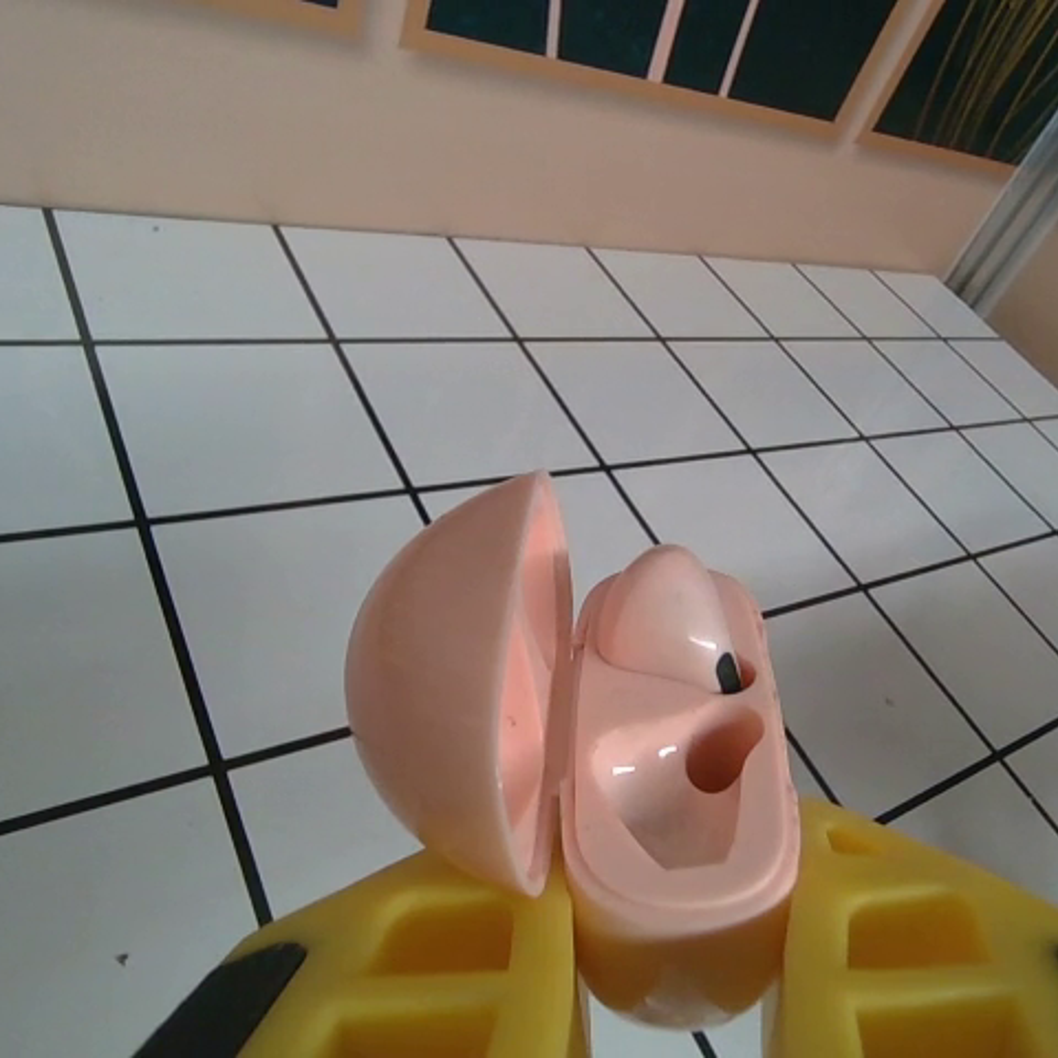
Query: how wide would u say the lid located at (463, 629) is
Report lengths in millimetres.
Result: Approximately 19 mm
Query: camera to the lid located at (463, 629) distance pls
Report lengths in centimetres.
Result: Approximately 7.3 cm
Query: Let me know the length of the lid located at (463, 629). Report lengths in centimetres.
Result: Approximately 3.3 cm
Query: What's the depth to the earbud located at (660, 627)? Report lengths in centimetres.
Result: Approximately 8.7 cm
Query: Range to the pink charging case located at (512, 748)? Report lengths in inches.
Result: Approximately 2.8 in
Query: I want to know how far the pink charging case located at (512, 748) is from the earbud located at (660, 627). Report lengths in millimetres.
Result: Approximately 22 mm
